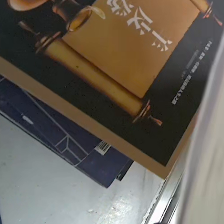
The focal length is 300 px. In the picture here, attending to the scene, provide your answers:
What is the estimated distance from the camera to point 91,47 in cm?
20.8

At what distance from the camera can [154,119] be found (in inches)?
8.52

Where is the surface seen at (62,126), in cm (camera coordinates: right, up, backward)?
(-2.8, -0.7, -23.1)

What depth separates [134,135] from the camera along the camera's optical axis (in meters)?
0.213

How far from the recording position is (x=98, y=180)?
0.825 ft

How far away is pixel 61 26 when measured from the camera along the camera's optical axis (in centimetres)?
20.4

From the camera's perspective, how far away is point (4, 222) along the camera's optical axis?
0.889ft

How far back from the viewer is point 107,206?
0.288m

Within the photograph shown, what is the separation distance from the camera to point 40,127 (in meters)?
0.234

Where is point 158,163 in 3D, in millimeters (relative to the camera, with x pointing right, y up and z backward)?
(31, -33, -217)

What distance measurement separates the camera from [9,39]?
19.6 centimetres
